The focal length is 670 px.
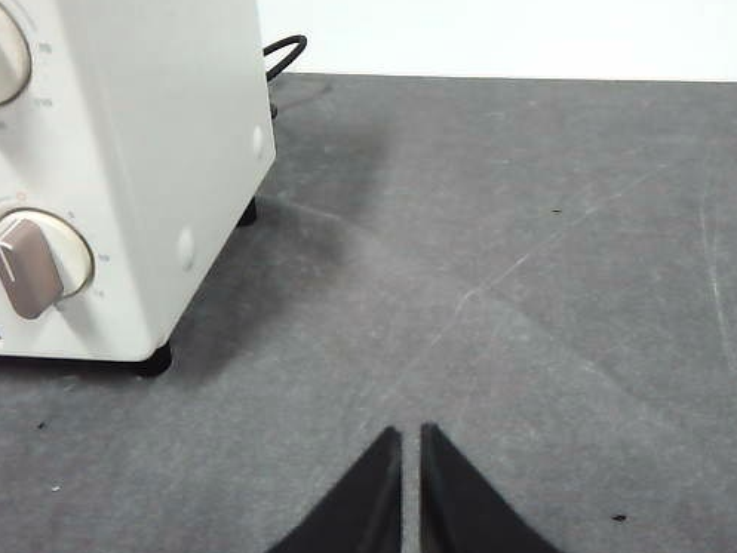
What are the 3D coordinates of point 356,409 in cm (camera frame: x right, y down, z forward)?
(-0.5, 5.8, 28.8)

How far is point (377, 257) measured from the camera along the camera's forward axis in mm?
392

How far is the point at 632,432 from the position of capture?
27.1 cm

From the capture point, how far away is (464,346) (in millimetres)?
321

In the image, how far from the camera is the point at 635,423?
10.83 inches

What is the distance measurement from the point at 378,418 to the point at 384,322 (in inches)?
2.65

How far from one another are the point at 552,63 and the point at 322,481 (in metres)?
0.522

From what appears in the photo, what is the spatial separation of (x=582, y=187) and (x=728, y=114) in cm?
21.5

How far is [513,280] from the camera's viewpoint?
14.43 inches

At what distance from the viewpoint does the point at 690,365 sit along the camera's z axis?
11.94 inches

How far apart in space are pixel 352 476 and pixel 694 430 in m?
0.222

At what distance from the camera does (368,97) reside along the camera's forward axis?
627mm

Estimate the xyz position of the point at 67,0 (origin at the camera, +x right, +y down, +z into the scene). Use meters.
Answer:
(-0.089, -0.082, 0.207)

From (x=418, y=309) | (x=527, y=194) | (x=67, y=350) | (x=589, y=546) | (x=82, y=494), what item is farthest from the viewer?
(x=527, y=194)

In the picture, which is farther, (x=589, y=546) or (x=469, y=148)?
(x=469, y=148)

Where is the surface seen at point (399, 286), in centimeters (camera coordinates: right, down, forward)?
(1.7, 0.6, 36.6)

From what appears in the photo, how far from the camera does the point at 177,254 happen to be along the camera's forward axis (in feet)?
0.947

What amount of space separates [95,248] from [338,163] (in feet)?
0.906

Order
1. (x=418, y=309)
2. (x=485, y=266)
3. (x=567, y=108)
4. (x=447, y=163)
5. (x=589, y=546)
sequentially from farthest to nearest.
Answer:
(x=567, y=108) → (x=447, y=163) → (x=485, y=266) → (x=418, y=309) → (x=589, y=546)

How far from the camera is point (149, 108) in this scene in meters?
0.259

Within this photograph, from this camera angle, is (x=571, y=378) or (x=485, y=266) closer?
(x=571, y=378)

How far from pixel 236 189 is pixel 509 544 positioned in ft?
1.010

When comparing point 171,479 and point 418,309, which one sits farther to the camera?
point 418,309
